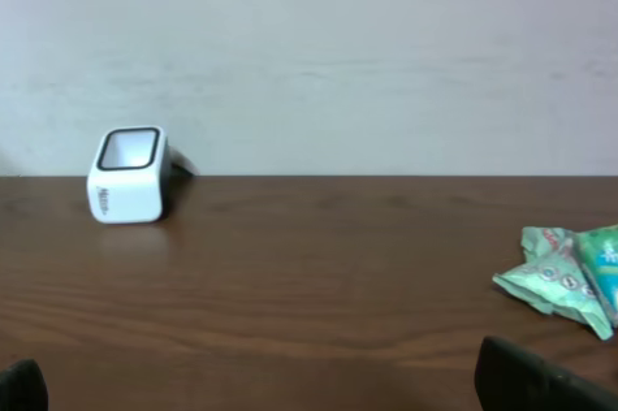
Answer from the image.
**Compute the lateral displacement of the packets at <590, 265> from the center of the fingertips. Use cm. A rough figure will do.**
right by 27 centimetres

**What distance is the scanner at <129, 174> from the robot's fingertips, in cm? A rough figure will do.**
approximately 44 centimetres

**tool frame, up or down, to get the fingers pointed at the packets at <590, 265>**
down

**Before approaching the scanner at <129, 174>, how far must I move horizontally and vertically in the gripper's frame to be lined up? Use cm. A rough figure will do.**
left by 14 centimetres and down by 7 centimetres

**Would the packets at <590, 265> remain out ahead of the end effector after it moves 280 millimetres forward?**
no

